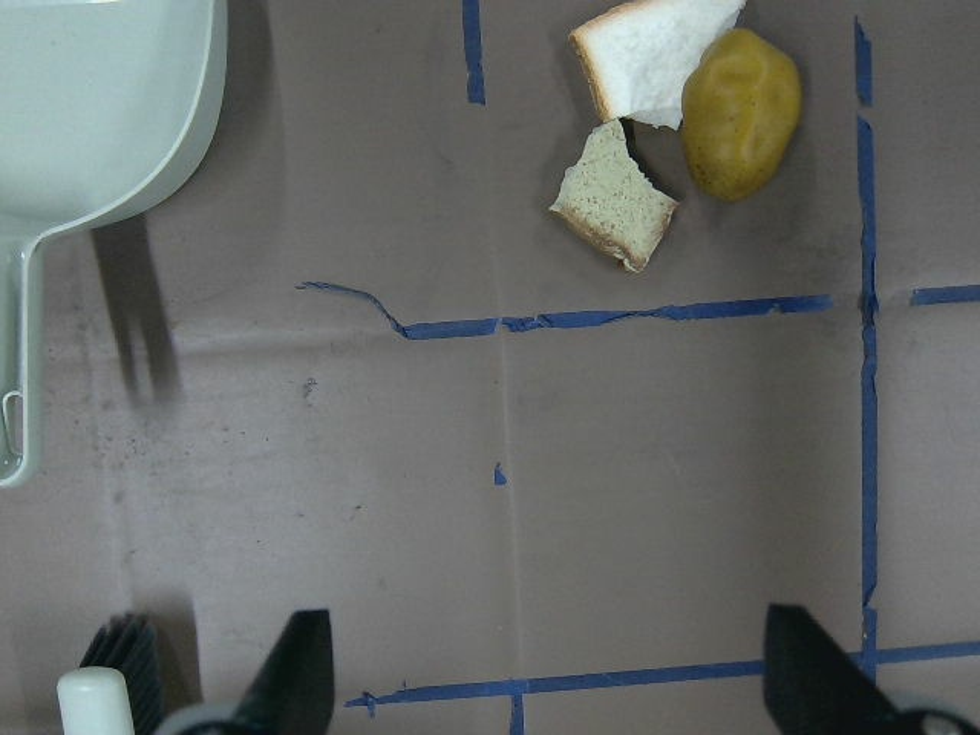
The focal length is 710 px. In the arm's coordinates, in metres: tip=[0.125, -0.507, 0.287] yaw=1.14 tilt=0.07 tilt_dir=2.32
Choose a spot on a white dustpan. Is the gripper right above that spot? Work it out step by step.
White dustpan: at (111, 84)
Where the gripper would land: (501, 438)
Gap right in the image ≈ -0.229 m
Gap up in the image ≈ 0.221 m
Image right, in the arm's axes = (cos(yaw), sin(yaw)) = (cos(1.14), sin(1.14)) = (0.418, 0.909)
Image up, in the arm's axes = (-sin(yaw), cos(yaw)) = (-0.909, 0.418)
Move = gap right × image right + gap up × image up = -0.229 × (0.418, 0.909) + 0.221 × (-0.909, 0.418) = (-0.297, -0.116) m
Goal = tip + move = (0.125, -0.507) + (-0.297, -0.116) = (-0.172, -0.623) m
Length of the move = √((-0.297)² + (-0.116)²) = 0.319 m
Lined up (within 0.02 m)? 0.319 ≥ 0.02, so no
